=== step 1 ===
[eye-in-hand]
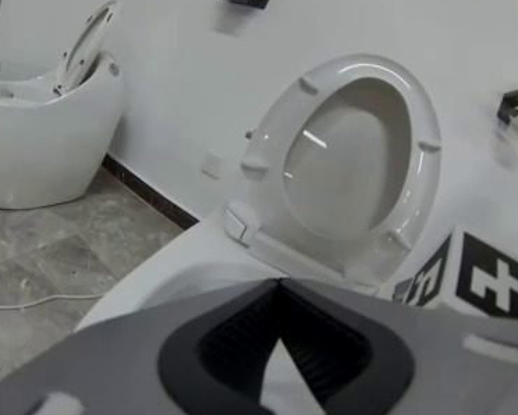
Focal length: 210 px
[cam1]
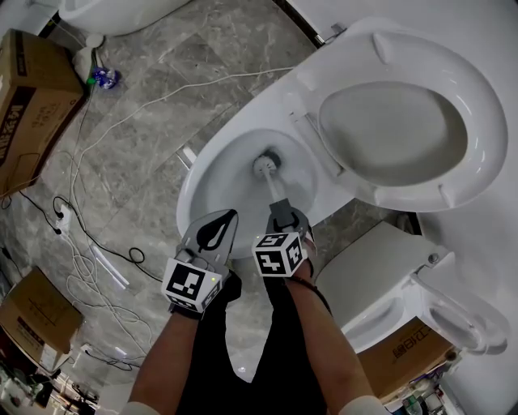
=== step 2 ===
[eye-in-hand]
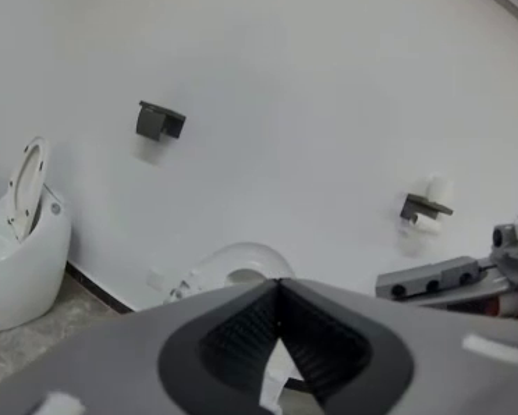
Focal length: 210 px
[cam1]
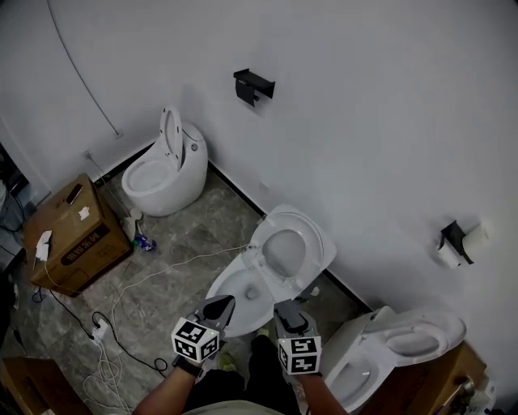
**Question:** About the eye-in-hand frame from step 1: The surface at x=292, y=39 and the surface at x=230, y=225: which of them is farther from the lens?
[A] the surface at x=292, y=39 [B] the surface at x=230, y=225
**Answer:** [A] the surface at x=292, y=39

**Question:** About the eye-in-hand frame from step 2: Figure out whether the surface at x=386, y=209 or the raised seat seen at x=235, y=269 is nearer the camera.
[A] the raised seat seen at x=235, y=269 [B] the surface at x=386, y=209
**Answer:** [A] the raised seat seen at x=235, y=269

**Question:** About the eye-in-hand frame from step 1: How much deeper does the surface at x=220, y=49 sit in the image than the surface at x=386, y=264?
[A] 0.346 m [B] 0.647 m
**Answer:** [A] 0.346 m

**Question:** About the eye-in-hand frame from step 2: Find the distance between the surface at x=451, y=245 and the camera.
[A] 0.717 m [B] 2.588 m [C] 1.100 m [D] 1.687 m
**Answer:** [A] 0.717 m

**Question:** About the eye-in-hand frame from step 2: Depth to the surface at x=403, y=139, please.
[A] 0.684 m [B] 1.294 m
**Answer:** [A] 0.684 m

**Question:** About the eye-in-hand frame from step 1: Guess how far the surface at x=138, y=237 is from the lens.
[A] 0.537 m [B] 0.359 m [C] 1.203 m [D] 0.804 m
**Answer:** [D] 0.804 m

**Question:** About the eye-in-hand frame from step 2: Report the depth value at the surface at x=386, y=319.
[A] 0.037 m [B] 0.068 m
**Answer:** [B] 0.068 m

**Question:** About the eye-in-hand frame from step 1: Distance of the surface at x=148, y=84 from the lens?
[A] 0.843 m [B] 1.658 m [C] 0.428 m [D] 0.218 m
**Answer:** [A] 0.843 m

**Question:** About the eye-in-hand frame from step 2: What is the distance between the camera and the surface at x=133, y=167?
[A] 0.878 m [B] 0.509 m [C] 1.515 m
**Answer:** [A] 0.878 m

